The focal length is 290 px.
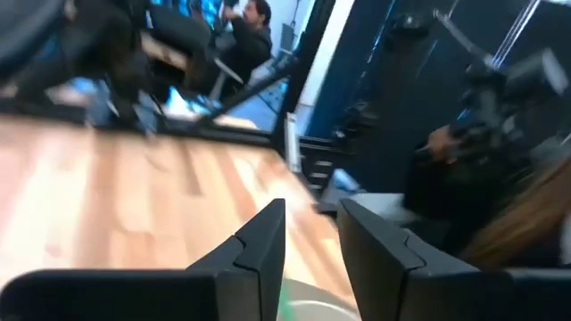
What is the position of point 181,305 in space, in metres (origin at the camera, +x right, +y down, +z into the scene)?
(-0.013, 0.018, 0.036)

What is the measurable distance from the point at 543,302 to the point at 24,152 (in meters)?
0.578

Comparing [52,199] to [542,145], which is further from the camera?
[542,145]

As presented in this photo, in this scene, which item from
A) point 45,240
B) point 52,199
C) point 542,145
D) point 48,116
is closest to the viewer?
point 45,240

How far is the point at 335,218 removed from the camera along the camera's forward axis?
566 mm

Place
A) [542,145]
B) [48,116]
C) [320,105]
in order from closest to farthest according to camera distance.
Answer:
[542,145] → [48,116] → [320,105]

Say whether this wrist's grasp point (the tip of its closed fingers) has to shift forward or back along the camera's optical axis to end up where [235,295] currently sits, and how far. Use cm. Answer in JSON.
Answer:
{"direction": "back", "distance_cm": 6.8}

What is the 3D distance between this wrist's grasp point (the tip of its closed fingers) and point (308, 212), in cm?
44.6

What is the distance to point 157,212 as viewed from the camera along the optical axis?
0.414 metres

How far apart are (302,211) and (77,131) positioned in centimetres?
43.8

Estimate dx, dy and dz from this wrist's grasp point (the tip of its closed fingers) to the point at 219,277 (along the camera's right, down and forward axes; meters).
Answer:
(-0.018, -0.005, -0.074)

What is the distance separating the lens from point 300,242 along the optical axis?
46.3 centimetres

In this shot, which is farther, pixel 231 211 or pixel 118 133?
pixel 118 133

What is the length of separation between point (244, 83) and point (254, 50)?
9.40 inches

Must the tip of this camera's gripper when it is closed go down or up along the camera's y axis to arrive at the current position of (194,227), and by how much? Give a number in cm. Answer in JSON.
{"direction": "down", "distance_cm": 7.3}

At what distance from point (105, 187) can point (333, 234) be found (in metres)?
0.371

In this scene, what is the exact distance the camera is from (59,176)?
1.343 feet

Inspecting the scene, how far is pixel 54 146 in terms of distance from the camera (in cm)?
46.3

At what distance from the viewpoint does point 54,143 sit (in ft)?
1.542

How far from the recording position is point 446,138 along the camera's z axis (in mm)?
554

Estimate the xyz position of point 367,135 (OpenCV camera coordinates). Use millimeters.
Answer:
(226, -80, 822)

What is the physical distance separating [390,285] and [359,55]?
3.137 metres

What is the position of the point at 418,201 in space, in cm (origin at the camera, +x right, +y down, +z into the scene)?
(30.5, 9.0, 67.0)

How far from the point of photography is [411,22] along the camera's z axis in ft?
2.145

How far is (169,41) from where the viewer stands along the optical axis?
0.219 m

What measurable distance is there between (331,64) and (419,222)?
110.72 inches

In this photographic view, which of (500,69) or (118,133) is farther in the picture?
(118,133)
